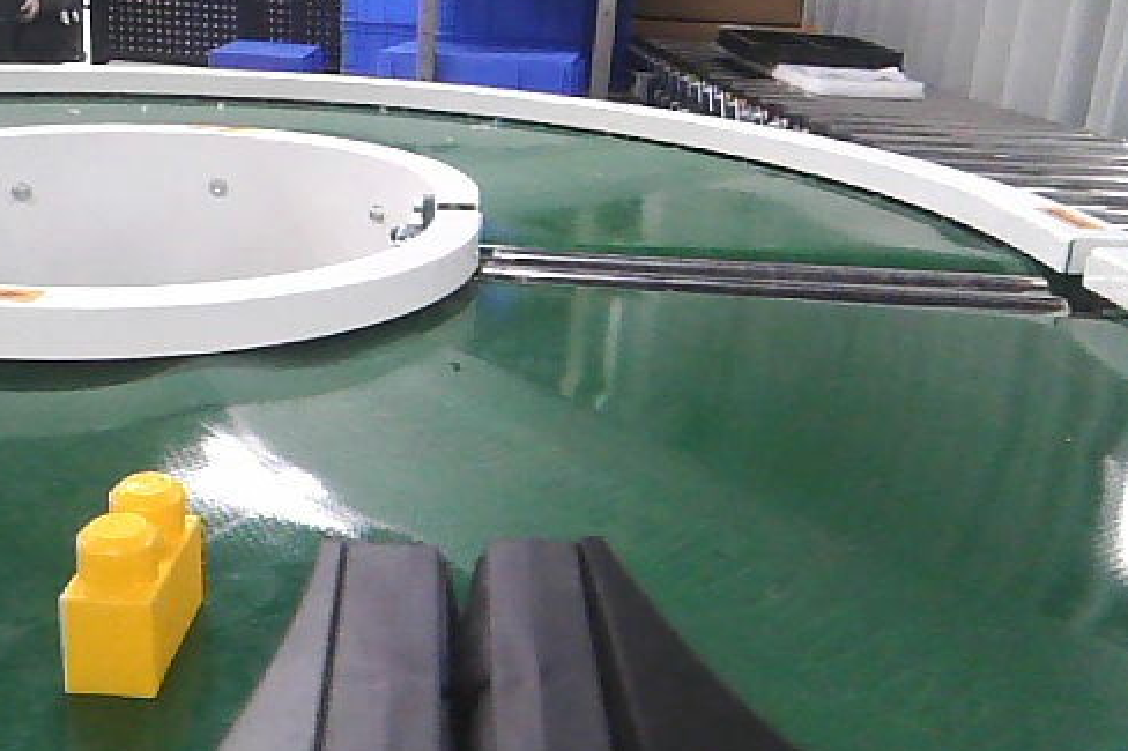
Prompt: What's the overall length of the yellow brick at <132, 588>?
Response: About 7.9 centimetres

